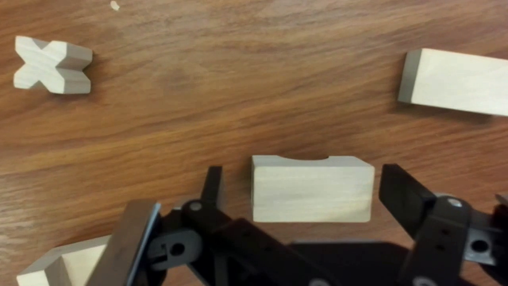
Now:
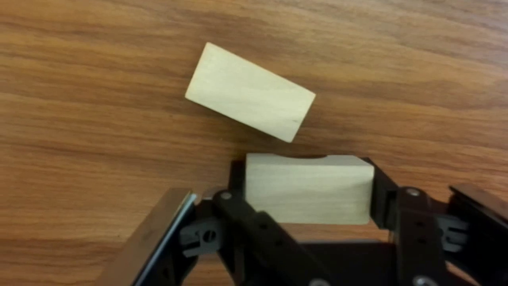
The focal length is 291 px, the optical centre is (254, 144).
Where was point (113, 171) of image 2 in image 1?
hidden
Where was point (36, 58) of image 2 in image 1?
[268, 122]
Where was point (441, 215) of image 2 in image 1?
on the gripper
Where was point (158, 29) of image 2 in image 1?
[359, 60]
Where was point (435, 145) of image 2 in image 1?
out of view
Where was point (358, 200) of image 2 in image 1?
moved
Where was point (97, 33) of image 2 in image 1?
[312, 83]
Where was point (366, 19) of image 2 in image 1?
out of view
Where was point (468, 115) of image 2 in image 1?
out of view
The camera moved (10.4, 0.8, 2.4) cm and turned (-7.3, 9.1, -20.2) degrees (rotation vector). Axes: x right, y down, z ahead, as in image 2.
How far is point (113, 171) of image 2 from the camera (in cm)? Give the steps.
Match in image 1: hidden, so can't triangulate
Depth ≈ 17.6 cm
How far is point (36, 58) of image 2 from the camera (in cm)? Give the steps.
Match in image 1: (268, 122)
Lens distortion: small
With the camera's turn undone = (268, 122) rotated by (7.3, -9.1, 20.2) degrees = (236, 83)
Shift in x = 236 − 36 = 200 px
Pixels from centre = 236 − 254 = -18 px
Depth = (focal length × move right − pixels from centre × move ahead) / shift = (291 × 10.4 − (-18) × 2.4) / 200 = (3026.4 − (-43.2)) / 200 = 3069.6 / 200 = 15.3 cm
